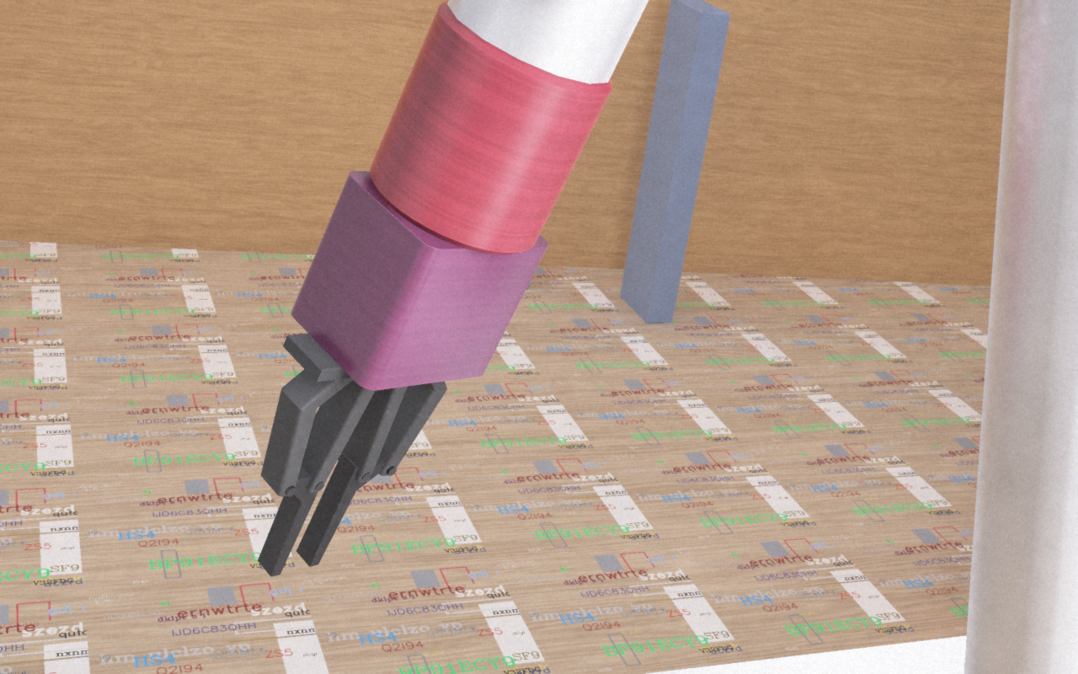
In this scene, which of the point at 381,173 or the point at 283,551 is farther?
the point at 283,551

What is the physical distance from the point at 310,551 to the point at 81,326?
9.088 ft

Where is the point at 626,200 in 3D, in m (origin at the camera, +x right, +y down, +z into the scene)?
(0.252, -0.393, 3.927)

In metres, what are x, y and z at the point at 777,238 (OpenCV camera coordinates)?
(0.718, -0.298, 4.087)

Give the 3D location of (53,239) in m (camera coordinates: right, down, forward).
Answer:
(-1.291, -0.259, 3.615)

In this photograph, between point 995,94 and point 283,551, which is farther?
point 995,94

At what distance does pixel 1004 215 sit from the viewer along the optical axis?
405 mm

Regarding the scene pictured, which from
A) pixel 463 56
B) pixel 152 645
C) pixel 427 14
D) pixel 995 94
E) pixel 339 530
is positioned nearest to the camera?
pixel 463 56

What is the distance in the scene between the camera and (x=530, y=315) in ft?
11.833

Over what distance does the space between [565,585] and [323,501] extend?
1.938 meters

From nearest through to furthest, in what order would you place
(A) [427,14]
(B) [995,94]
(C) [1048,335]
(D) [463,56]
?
(C) [1048,335] → (D) [463,56] → (A) [427,14] → (B) [995,94]

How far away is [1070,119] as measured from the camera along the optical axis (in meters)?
0.373

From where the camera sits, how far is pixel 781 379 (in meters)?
3.449

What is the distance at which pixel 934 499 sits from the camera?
2.976m

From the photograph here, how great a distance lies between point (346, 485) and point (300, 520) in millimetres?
24

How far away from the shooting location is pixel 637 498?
2.805 metres

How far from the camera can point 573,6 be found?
45.0cm

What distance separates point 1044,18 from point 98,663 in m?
2.018

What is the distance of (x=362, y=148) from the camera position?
12.113ft

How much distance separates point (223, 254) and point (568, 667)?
73.62 inches

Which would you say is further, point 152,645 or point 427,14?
point 427,14

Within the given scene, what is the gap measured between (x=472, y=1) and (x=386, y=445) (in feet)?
0.682

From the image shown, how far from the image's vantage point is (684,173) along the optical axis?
3.498 meters
